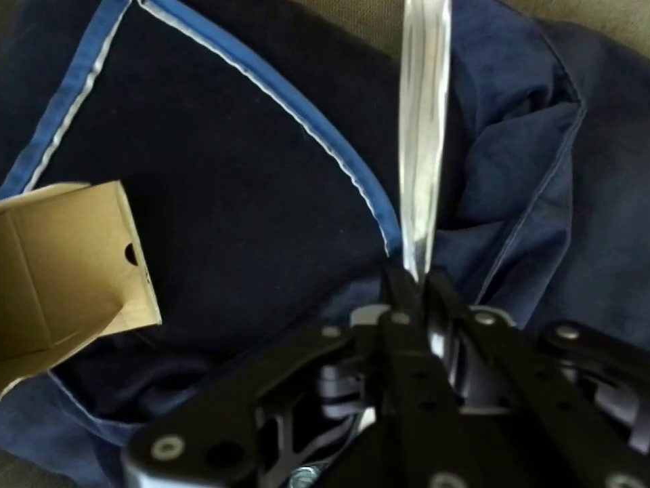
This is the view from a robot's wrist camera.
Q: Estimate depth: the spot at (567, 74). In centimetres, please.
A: That's 36.1 cm.
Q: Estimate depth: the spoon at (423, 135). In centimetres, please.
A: That's 15.8 cm.
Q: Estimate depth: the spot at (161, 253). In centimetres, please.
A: That's 30.1 cm.
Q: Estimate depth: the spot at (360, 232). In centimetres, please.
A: That's 32.3 cm.
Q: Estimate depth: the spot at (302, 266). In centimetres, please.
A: That's 31.2 cm.
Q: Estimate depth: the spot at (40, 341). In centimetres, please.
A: That's 28.9 cm.
